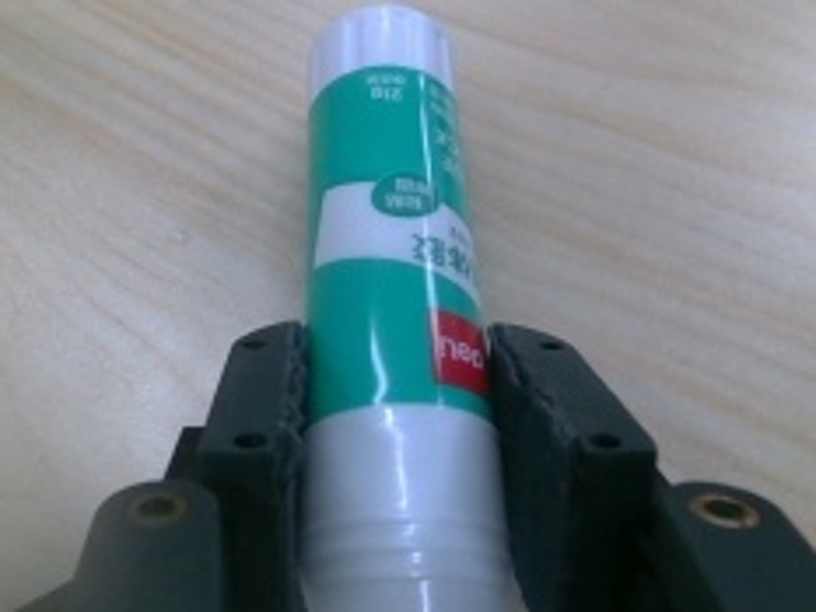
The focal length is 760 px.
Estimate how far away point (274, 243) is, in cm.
13.2
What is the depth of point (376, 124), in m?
0.106
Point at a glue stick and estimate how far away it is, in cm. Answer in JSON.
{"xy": [408, 571], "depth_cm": 7.8}
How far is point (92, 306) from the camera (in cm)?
12.6
